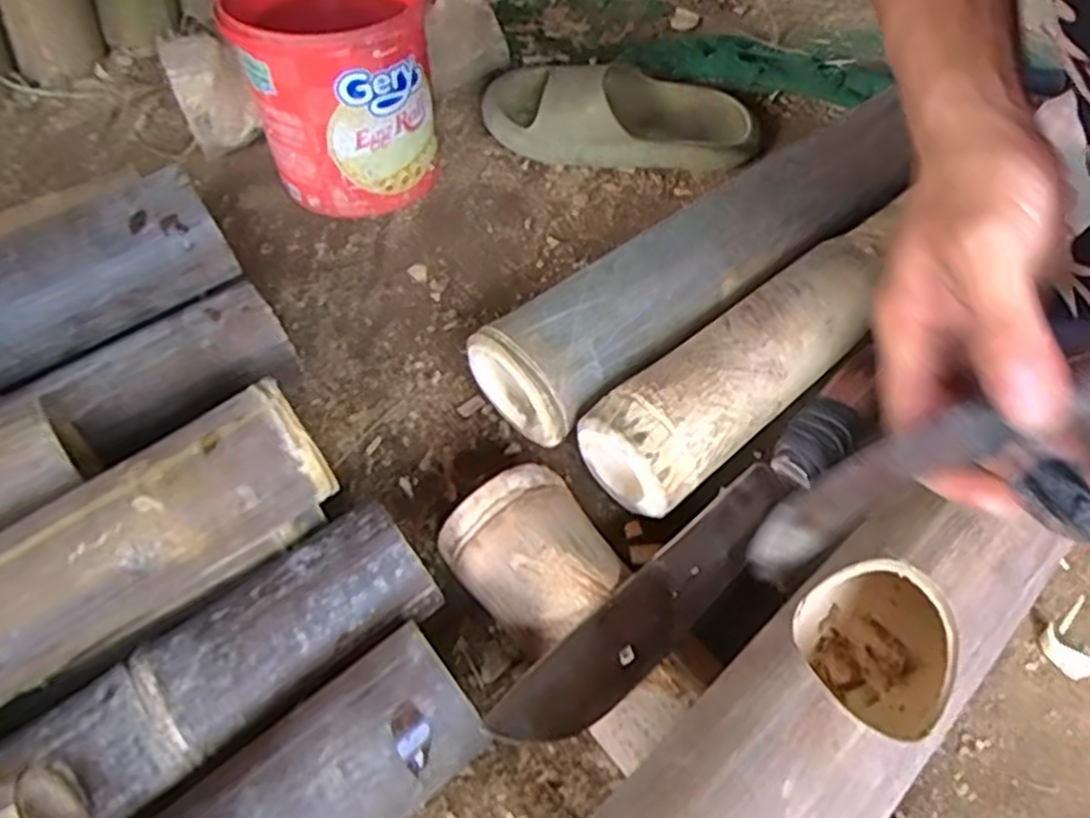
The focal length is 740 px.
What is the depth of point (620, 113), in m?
0.652
